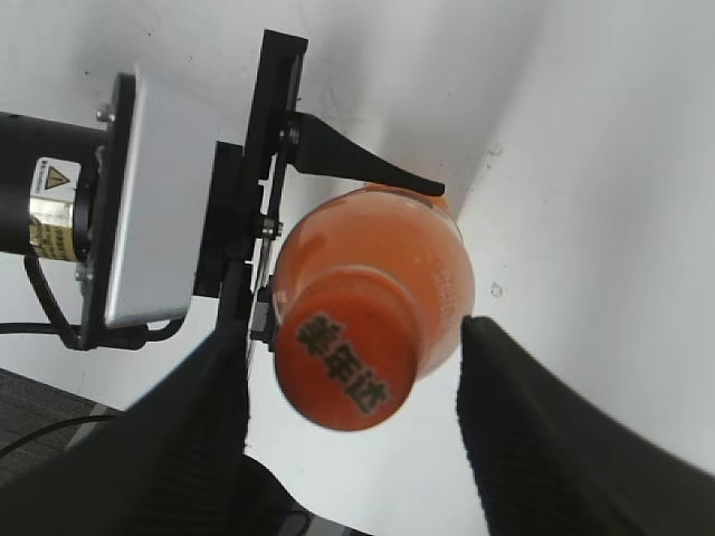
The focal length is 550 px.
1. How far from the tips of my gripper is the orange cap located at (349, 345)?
13 millimeters
